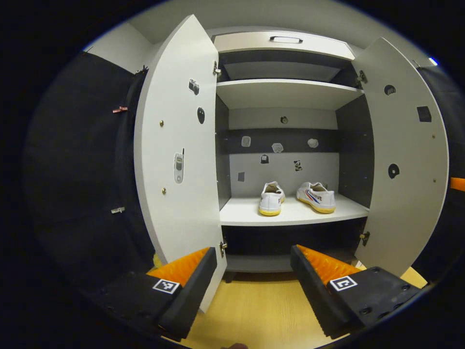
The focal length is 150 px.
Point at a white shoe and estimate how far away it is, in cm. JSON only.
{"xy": [273, 195], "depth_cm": 43.2}
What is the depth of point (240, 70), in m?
0.49
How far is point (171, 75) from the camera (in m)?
0.16
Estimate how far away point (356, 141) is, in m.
0.44
